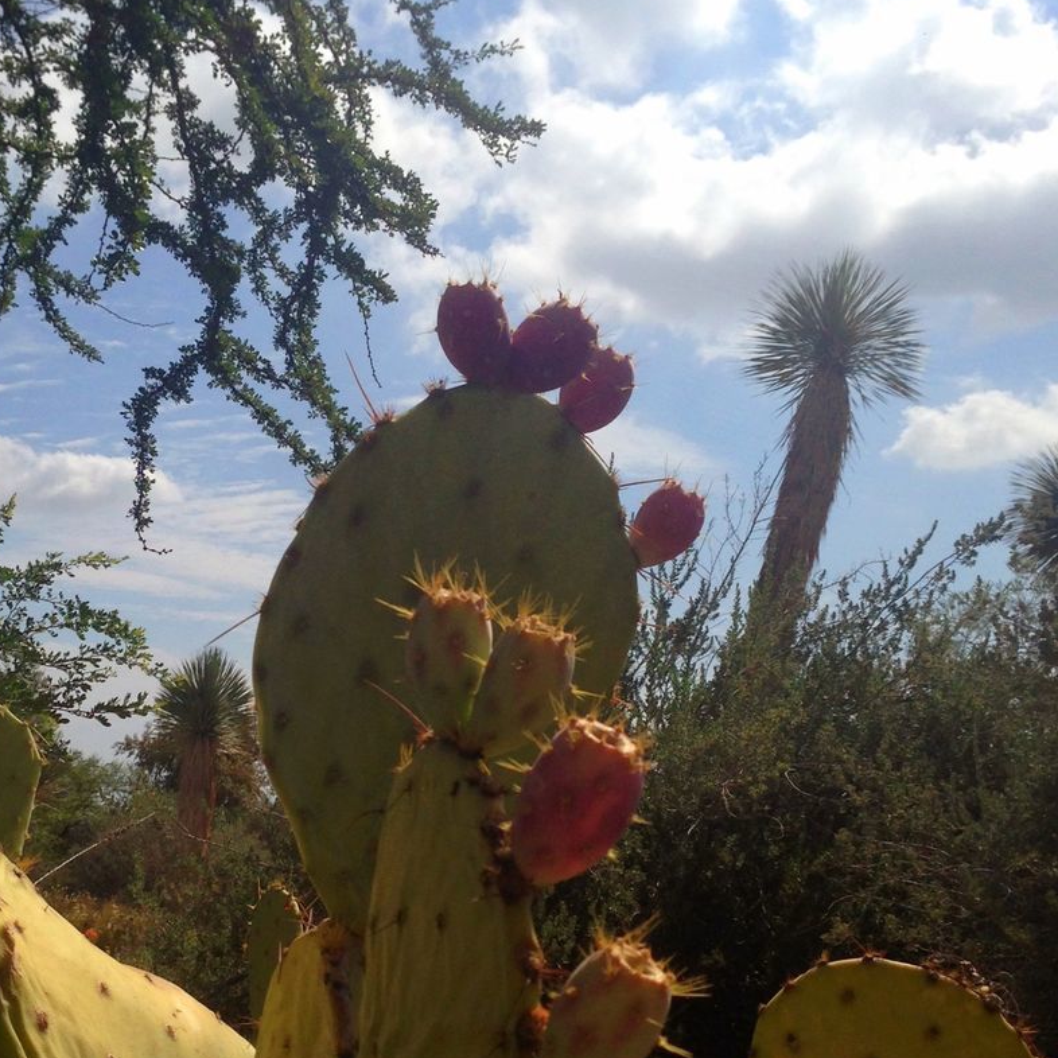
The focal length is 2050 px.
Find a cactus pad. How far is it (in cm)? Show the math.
Pixel: (368, 574)
Edges: (284, 801), (553, 409)
Size in the image = √((553 - 284)² + (801 - 409)²) = 475 px
Real size ≈ 24.8 cm
Depth = focal length · real size / size in the image = 2050 · 24.8 / 475 = 107.0 cm
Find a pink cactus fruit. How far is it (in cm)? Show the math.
Pixel: (575, 800)
Edges: (532, 883), (615, 727)
Size in the image = √((615 - 532)² + (883 - 727)²) = 177 px
Real size ≈ 6.5 cm
Depth = focal length · real size / size in the image = 2050 · 6.5 / 177 = 75.3 cm
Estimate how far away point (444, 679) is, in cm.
83.0
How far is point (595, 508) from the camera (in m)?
1.068
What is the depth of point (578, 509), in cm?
106.7
